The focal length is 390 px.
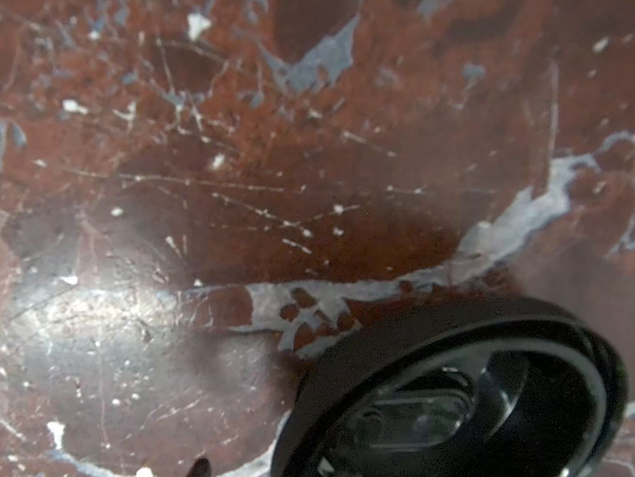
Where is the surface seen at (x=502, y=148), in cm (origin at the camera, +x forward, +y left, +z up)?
(9.7, -4.2, 1.9)

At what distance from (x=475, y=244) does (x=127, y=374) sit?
98mm

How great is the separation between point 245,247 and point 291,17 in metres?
0.047

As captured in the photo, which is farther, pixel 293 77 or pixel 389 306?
pixel 389 306

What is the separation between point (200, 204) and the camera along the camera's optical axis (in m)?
0.088

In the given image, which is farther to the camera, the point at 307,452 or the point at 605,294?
the point at 605,294

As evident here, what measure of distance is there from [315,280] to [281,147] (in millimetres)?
33

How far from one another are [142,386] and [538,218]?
11.2 centimetres

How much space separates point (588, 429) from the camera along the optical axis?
0.361 feet

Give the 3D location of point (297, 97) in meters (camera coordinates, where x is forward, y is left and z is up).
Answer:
(0.084, 0.005, 0.028)

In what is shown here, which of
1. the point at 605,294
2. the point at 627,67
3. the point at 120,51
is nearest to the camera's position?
the point at 120,51

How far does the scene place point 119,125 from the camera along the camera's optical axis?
7.9 centimetres

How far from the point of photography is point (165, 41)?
0.246 feet

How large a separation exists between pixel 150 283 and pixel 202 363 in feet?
0.086

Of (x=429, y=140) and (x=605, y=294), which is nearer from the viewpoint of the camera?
(x=429, y=140)

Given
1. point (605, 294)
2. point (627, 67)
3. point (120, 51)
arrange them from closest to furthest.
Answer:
point (120, 51) → point (627, 67) → point (605, 294)

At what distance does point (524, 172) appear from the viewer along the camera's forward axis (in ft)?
0.330

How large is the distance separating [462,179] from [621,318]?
0.068 metres

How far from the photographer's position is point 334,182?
3.63 inches

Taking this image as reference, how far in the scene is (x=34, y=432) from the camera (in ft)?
0.335

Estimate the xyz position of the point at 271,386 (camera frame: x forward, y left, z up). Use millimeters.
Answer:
(111, 14, -40)

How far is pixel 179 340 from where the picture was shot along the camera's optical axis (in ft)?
0.328

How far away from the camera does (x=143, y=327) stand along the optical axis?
9.7cm
